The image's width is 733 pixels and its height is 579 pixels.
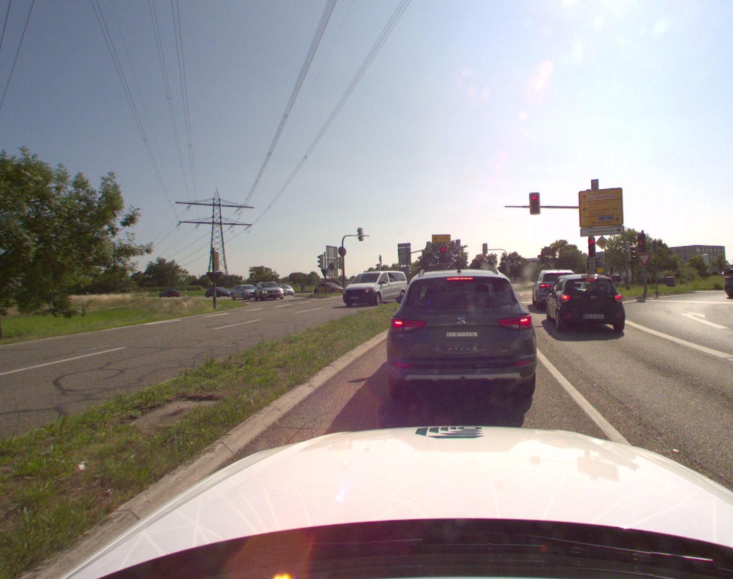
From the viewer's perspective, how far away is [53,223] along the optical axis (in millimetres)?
14276

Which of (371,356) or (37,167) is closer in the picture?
(371,356)

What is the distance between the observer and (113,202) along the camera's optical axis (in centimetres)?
1571

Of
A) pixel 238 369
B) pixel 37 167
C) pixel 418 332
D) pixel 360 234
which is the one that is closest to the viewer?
pixel 418 332

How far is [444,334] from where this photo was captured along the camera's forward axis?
4409mm

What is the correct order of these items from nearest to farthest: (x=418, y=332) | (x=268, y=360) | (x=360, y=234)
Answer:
(x=418, y=332) → (x=268, y=360) → (x=360, y=234)

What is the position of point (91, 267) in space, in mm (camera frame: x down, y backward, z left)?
(-842, -17230, 9797)

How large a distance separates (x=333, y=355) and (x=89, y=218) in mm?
13250

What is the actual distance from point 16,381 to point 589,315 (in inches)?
429

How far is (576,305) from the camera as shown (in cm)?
939

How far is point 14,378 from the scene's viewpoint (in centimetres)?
764

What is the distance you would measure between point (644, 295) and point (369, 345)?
58.9 feet

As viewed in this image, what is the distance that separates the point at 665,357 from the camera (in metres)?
6.25

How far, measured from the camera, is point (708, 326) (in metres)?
9.47

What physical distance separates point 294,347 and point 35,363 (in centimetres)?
460

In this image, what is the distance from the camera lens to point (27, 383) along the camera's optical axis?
7.05 m

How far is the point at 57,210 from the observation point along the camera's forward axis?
46.3 feet

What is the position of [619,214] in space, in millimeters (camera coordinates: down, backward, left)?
(-4353, -21385, -14991)

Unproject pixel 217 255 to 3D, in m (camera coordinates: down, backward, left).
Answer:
(-2.03, -25.88, 8.33)

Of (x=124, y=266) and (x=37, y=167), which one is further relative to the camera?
(x=124, y=266)

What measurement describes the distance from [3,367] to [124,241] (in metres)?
8.92

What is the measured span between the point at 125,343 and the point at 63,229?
576 cm

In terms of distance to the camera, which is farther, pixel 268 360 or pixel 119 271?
pixel 119 271
